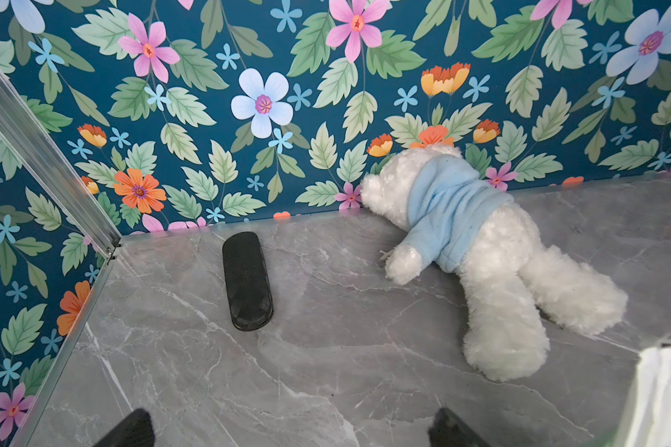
> am i left of the light-blue sweater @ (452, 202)
1: No 2: Yes
2
> How far are you from the teddy bear? Measure from the fingertips.
1: 318 mm 2: 552 mm
1
> how far do I still have to push forward to be even with the light-blue sweater
1: 279 mm 2: 396 mm
1
